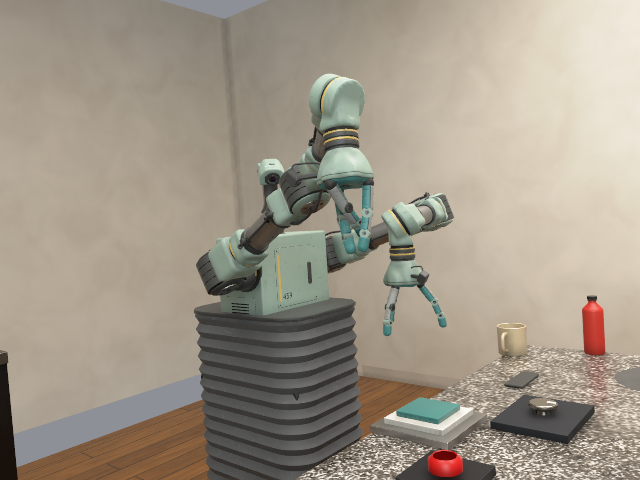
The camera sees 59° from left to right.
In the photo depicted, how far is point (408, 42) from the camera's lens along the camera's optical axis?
3.827 metres

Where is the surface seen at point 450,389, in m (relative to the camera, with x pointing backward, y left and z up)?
(-1.495, -0.347, -0.398)

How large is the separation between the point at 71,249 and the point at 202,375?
2.645 metres

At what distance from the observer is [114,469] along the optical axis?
2933 millimetres

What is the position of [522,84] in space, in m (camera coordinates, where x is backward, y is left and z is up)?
(-3.358, -1.210, 0.930)

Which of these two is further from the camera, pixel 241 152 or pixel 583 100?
pixel 241 152

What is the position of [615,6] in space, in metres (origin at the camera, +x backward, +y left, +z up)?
(-3.011, -1.584, 1.252)

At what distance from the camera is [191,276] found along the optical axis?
182.72 inches

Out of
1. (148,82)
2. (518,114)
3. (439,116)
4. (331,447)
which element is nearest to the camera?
(331,447)

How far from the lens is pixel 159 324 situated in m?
4.396

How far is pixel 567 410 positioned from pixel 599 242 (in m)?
2.197

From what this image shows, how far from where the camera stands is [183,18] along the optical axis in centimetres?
464.7

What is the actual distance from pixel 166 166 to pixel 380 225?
3228mm

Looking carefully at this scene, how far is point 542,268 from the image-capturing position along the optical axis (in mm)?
3365

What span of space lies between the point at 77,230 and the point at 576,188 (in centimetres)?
324.0

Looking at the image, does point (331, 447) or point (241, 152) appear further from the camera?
point (241, 152)

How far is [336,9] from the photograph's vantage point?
4193 mm

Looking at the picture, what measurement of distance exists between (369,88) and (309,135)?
2.134ft

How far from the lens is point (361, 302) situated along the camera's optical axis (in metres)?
4.252

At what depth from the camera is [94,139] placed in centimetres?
402.5

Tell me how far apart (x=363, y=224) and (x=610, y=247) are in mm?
2692

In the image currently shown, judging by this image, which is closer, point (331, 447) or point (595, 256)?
point (331, 447)

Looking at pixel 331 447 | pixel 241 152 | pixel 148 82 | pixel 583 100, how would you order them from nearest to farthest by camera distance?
1. pixel 331 447
2. pixel 583 100
3. pixel 148 82
4. pixel 241 152
